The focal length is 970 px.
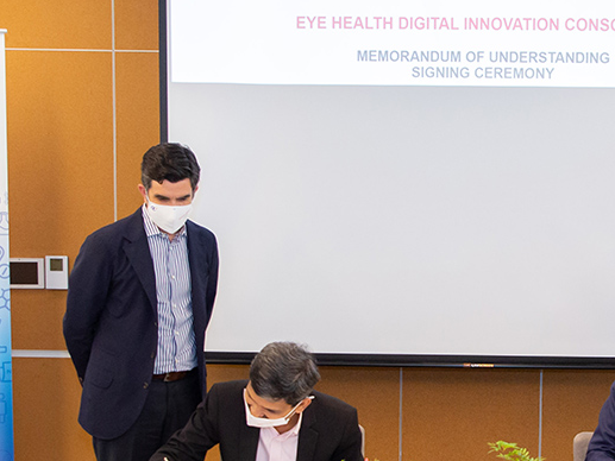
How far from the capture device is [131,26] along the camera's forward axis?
4.21 meters

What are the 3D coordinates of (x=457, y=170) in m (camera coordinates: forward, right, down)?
(3.86, 0.60, -0.24)

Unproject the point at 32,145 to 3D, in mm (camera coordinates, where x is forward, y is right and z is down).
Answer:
(4300, -1116, -342)

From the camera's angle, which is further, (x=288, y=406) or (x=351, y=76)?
(x=351, y=76)

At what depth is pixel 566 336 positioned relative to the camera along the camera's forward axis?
12.5 feet

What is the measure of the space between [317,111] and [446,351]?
1.09 meters

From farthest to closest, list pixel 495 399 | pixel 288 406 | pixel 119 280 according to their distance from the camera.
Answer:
pixel 495 399 → pixel 119 280 → pixel 288 406

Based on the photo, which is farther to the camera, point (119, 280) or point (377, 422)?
point (377, 422)

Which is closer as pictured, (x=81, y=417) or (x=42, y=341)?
(x=81, y=417)

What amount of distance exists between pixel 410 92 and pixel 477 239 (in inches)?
25.1

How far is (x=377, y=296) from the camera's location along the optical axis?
3930mm

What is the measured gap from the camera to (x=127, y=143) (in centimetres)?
423

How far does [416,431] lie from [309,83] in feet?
4.91

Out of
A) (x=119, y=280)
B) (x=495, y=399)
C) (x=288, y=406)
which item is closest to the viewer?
(x=288, y=406)

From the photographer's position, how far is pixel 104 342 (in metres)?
3.38

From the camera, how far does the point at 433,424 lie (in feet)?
13.2

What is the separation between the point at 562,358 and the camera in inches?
150

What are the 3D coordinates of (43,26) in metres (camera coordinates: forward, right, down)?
(4.27, -1.05, -0.82)

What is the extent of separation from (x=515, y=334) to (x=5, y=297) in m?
1.95

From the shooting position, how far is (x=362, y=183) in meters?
3.93

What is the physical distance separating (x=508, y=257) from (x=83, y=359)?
5.37 ft

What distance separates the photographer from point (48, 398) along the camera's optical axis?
4310mm

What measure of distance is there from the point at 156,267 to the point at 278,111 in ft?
3.04
